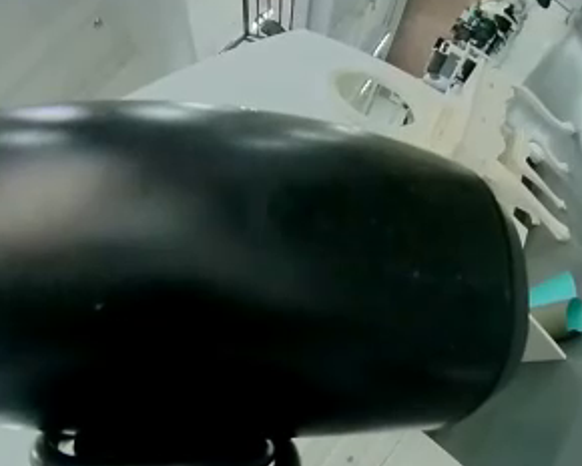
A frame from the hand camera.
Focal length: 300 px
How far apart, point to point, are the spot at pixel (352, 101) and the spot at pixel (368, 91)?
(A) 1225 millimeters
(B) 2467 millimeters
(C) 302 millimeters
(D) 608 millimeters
C
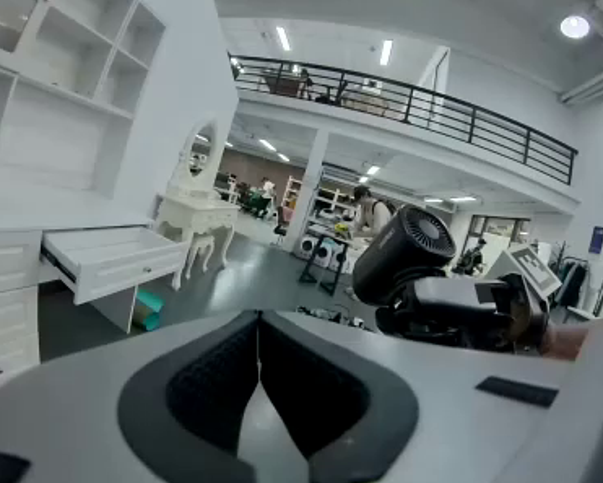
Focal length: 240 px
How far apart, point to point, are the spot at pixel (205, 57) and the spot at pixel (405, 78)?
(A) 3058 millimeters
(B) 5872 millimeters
B
